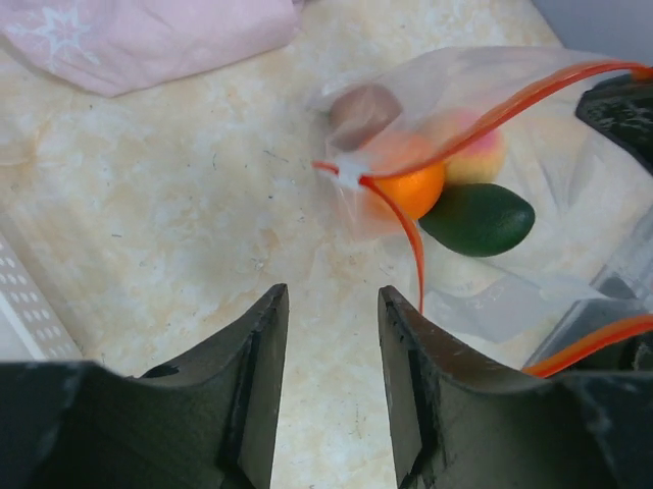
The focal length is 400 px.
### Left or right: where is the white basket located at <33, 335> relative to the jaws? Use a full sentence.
The lateral correction needed for the white basket located at <33, 335> is to the left.

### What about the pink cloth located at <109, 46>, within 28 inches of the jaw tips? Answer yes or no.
Yes

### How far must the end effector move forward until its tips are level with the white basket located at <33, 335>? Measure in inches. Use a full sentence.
Only counting the approach direction, the white basket located at <33, 335> is forward of the fingertip plane by 1.1 inches.

